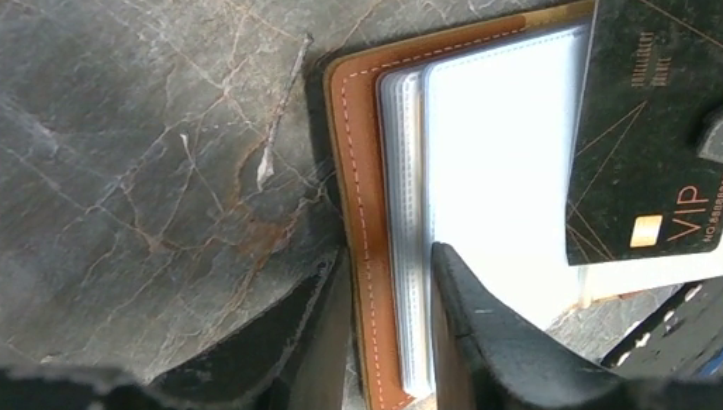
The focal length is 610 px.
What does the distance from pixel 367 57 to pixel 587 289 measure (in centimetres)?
11.6

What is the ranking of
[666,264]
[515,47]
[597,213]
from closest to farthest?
1. [515,47]
2. [597,213]
3. [666,264]

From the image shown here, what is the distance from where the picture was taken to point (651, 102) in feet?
0.52

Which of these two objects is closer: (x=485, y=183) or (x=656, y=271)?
(x=485, y=183)

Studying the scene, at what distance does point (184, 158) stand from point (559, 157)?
0.10 m

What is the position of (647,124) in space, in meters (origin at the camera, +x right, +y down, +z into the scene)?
(0.079, -0.022, 0.162)

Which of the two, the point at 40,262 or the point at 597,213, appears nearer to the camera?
the point at 40,262

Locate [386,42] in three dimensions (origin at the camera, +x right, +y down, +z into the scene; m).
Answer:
(0.006, -0.037, 0.137)

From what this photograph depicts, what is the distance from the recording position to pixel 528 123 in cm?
15.3

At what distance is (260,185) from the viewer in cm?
13.5

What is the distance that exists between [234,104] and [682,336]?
23.8 centimetres

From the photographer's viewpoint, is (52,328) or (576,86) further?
(576,86)

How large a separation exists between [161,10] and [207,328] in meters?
0.07

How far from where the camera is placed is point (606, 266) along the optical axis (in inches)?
7.60

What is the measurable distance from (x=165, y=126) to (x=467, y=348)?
0.07 metres

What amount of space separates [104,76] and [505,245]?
0.11 metres

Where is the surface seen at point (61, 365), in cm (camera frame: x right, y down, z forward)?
(-6.1, 3.3, 12.8)

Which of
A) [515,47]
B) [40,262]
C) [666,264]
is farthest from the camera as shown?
[666,264]

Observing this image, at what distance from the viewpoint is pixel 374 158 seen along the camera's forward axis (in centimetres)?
14.1

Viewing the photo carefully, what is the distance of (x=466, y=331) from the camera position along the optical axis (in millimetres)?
91

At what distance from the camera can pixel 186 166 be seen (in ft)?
0.41

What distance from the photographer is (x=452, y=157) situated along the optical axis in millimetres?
145

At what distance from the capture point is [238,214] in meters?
0.14
